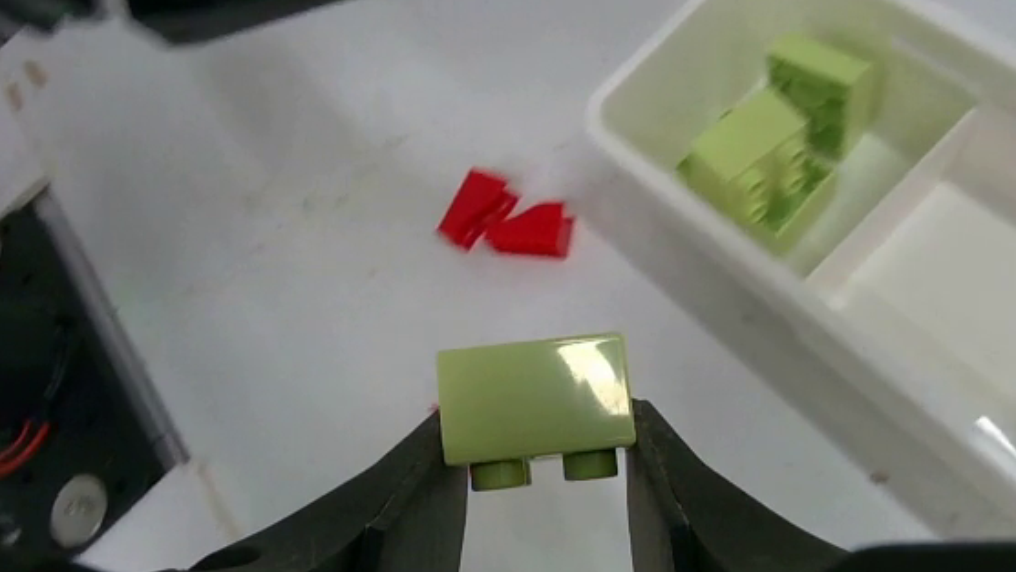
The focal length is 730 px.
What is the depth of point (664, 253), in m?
0.282
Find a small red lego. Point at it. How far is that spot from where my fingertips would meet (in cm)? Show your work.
Where the fingertips would meet: pixel (548, 418), depth ≈ 14.9 cm
Small red lego: pixel (483, 201), depth ≈ 29.5 cm
Forward = object depth - fingertip depth = 29.5 - 14.9 = 14.6 cm
Right of the fingertips ≈ -3.2 cm
Down from the fingertips ≈ -6.9 cm
Total distance = √(forward² + right² + down²) = √(14.6² + (-3.2)² + (-6.9)²) = 16.5 cm
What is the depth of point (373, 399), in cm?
30.1
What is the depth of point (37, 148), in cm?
41.4
